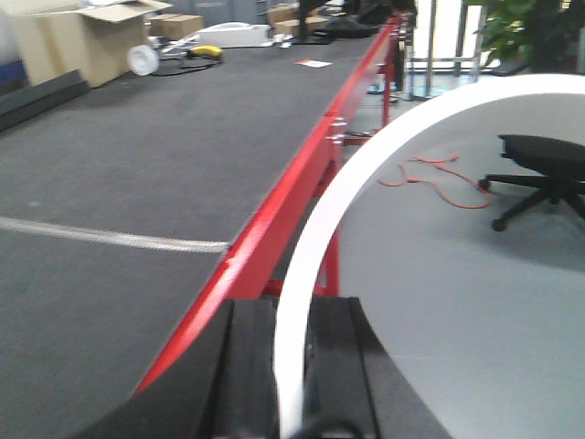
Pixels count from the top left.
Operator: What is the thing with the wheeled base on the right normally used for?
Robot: It is normally used for sitting on.
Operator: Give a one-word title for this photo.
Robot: Workshop
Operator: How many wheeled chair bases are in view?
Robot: There is one wheeled chair base in view.
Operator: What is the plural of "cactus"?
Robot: The plural of "cactus" is "cacti" or "cactuses".
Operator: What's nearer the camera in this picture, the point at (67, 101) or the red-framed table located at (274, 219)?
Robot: The red-framed table located at (274, 219) sits closer.
